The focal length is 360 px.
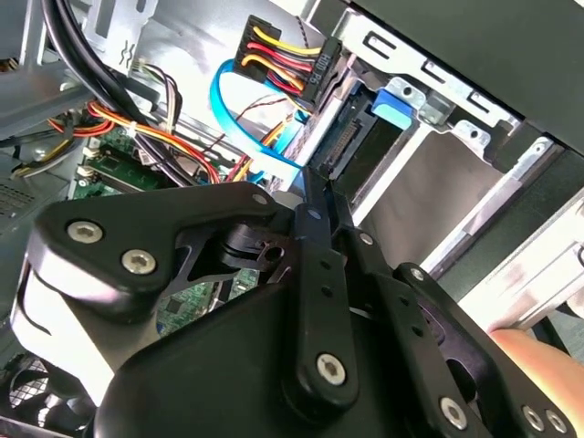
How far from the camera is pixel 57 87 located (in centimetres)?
23.1

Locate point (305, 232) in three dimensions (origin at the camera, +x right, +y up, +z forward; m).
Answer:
(0.004, -0.005, 0.109)

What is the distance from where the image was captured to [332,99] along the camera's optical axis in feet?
0.531

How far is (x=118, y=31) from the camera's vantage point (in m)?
0.229

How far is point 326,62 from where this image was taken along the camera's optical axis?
13.0 centimetres

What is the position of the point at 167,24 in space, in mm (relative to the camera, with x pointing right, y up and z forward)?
(-96, 150, 278)

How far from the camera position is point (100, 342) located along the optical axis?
0.066 meters

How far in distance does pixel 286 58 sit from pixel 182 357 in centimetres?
11.8

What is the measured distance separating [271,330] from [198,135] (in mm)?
276

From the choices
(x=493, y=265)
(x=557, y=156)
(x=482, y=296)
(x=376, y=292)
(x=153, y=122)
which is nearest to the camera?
(x=376, y=292)

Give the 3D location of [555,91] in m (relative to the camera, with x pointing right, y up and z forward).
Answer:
(0.096, 0.046, 0.130)

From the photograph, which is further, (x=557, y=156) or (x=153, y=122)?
(x=153, y=122)

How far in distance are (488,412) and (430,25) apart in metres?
0.117

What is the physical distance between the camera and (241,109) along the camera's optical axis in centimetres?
31.0

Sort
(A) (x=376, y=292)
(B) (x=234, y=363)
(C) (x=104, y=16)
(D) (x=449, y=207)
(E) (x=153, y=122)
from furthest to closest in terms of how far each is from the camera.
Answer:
(E) (x=153, y=122) → (C) (x=104, y=16) → (D) (x=449, y=207) → (A) (x=376, y=292) → (B) (x=234, y=363)

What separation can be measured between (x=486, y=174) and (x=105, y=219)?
0.165 metres

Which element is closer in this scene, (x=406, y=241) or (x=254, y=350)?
(x=254, y=350)

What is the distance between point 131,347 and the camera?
6.8cm

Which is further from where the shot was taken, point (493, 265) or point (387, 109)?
point (493, 265)

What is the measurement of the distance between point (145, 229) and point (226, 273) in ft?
0.128

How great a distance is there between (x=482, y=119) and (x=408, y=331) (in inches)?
3.95

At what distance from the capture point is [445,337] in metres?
0.102

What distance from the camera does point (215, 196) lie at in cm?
10.2
